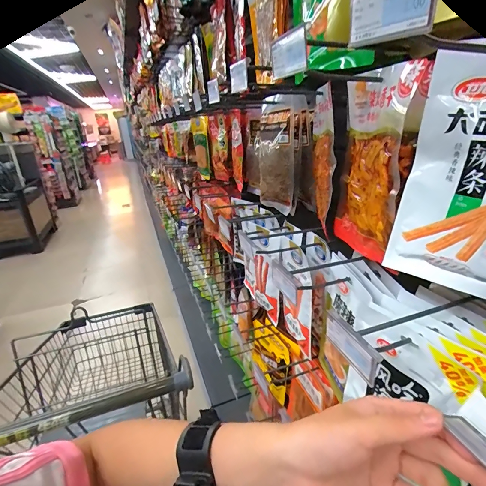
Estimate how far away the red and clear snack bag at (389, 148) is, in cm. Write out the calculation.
Edges: (409, 60), (365, 258)
True size ≈ 29.2 cm
Size in the image = √((409 − 365)² + (258 − 60)²) = 203 px
Focal length ≈ 300 px
Distance = focal length × true size ÷ size in the image = 300 × 29.2 ÷ 203 = 43.2 cm
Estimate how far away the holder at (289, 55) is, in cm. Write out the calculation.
Edges: (303, 25), (274, 79)
True size ≈ 6.9 cm
Size in the image = √((303 − 274)² + (79 − 25)²) = 61 px
Distance = focal length × true size ÷ size in the image = 300 × 6.9 ÷ 61 = 33.9 cm
